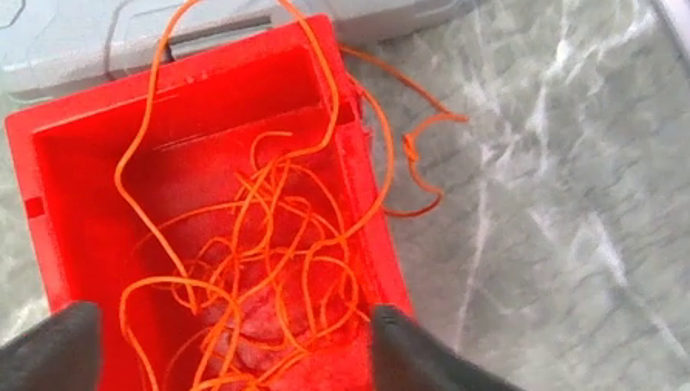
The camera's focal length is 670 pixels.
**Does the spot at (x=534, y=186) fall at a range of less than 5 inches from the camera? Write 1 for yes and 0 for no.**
0

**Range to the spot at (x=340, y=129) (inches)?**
8.7

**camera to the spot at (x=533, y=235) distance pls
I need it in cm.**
29.4

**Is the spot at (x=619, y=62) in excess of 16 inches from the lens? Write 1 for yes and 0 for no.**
0

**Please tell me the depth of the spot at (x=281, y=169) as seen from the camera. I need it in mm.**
281

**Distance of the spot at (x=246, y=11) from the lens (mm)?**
256

